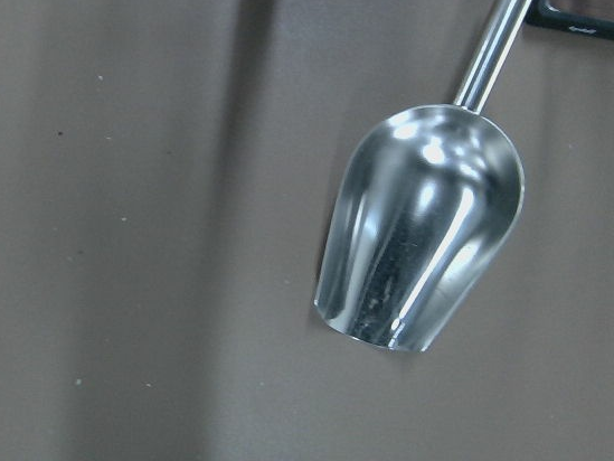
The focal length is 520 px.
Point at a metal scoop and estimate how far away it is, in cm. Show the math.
Location: (428, 204)
Edges: (399, 113), (523, 195)
Apparent size = sqrt((523 - 399)^2 + (195 - 113)^2) = 149 px
True size: about 8.2 cm
Distance = focal length * true size / apparent size = 520 * 8.2 / 149 = 28.6 cm
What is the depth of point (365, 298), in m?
0.305
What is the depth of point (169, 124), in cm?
32.9
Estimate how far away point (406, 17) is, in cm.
33.4
